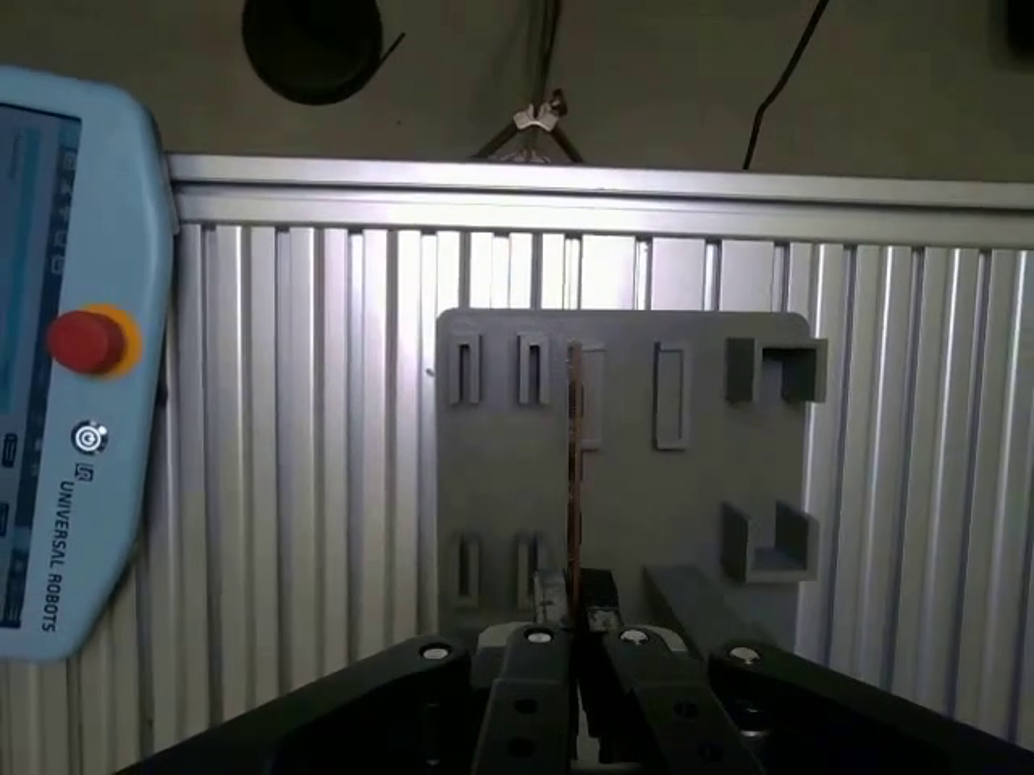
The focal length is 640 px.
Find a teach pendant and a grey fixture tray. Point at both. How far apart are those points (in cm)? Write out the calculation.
Teach pendant: pixel (65, 372), depth ≈ 31.1 cm
Grey fixture tray: pixel (630, 486), depth ≈ 35.4 cm
Difference in the image plane ≈ 29.2 cm
Depth difference = 35.4 − 31.1 = 4.3 cm
Total distance = √(difference in the image plane² + depth difference²) = √(29.2² + 4.3²) = 29.5 cm
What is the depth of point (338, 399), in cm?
35.1
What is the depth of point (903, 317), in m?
0.361
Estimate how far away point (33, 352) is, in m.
0.314
